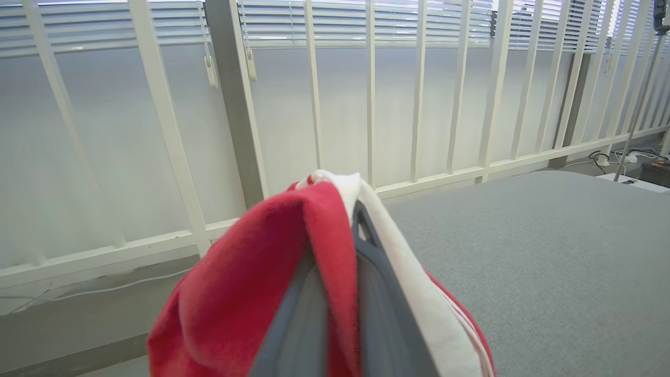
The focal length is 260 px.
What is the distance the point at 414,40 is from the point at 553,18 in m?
0.704

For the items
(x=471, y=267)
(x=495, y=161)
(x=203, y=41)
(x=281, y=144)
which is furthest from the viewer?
(x=495, y=161)

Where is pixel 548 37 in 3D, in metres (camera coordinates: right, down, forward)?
(0.942, -0.658, 1.081)

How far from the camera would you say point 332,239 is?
72mm

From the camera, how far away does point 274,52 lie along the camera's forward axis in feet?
2.911

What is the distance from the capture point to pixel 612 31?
1.190 meters

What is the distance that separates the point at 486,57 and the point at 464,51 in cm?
19.6

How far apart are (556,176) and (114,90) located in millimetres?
1295

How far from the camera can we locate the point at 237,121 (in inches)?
34.72

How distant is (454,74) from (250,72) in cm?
78.4

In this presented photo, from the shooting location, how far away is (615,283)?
31.9 cm

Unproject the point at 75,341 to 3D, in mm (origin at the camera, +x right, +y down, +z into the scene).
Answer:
(-644, 383, 595)

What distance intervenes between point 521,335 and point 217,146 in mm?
990

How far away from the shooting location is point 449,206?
20.54 inches

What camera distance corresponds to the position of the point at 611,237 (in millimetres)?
402

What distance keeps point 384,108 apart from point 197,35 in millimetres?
668

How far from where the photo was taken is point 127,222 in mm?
909

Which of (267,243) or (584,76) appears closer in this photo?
(267,243)

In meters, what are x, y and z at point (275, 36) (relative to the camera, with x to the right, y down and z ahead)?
(-0.177, -0.449, 0.754)

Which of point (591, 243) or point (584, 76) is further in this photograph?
point (584, 76)

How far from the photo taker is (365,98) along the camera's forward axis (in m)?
1.006

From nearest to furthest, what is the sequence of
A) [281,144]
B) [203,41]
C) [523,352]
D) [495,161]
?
[523,352] < [203,41] < [281,144] < [495,161]
